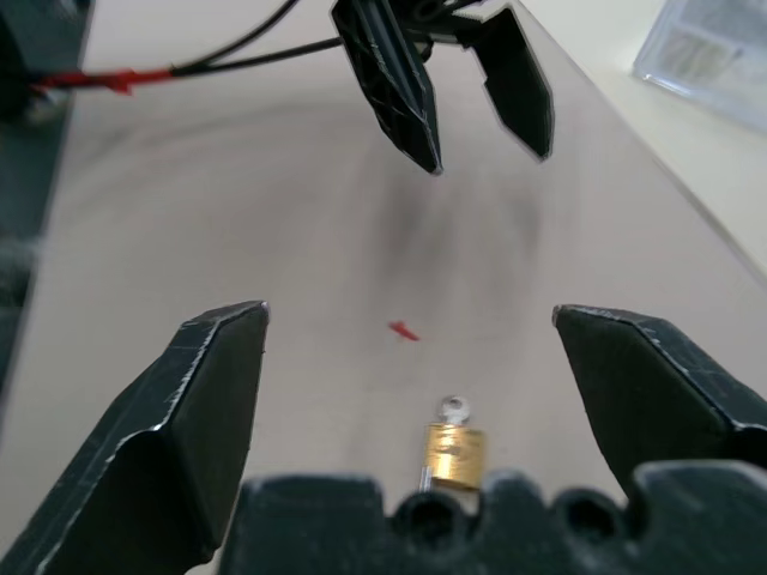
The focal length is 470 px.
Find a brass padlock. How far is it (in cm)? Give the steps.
Position in the image: (453, 460)
Edge pixels: (451, 486), (458, 397)
Span in pixels = sqrt((458 - 451)^2 + (486 - 397)^2) = 89 px
Actual span ≈ 3.6 cm
Depth = focal length * actual span / span in pixels = 470 * 3.6 / 89 = 19.0 cm
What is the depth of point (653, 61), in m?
0.387
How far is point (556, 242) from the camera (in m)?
0.261
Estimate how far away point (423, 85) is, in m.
0.169
